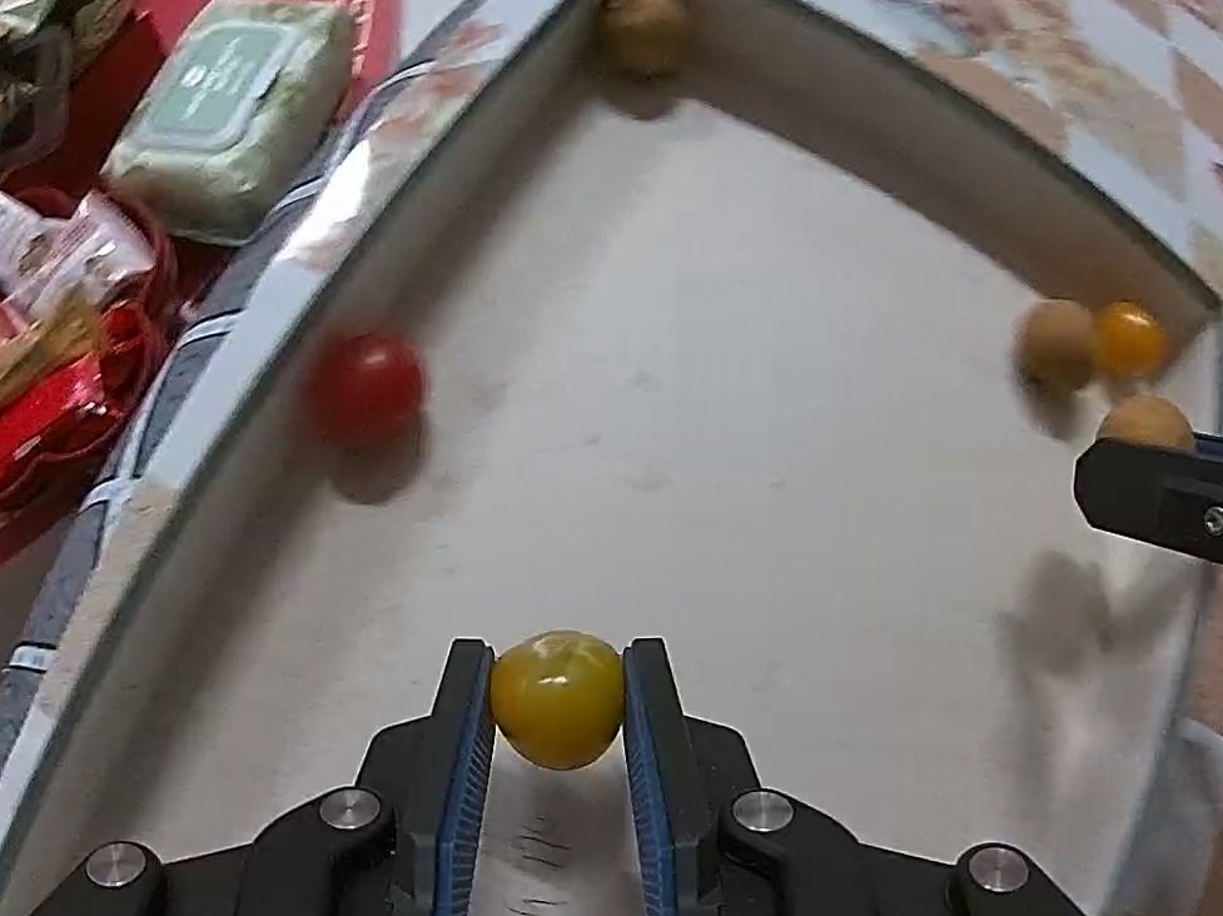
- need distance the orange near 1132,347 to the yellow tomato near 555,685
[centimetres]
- They're about 19.0 cm apart.
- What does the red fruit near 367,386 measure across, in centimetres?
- Around 2.3 cm, I'd say.
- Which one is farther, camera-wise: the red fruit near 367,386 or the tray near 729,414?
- The tray sits farther back.
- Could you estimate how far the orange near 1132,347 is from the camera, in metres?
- Close to 0.175 m.
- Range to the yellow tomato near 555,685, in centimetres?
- About 10.8 cm from the camera.
